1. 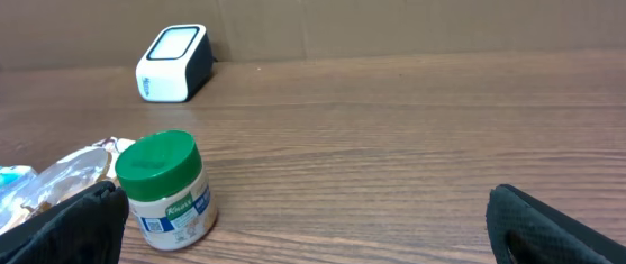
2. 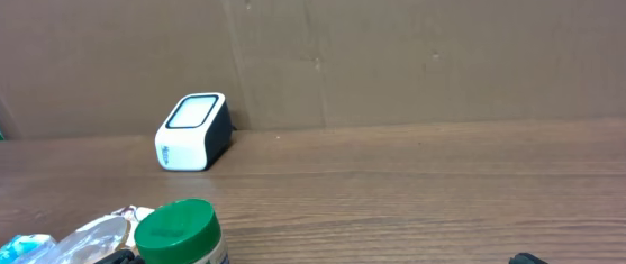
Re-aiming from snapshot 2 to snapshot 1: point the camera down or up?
down

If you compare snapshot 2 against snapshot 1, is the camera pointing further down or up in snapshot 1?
down

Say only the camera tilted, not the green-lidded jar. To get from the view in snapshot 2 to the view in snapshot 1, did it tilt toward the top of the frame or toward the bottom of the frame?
toward the bottom of the frame

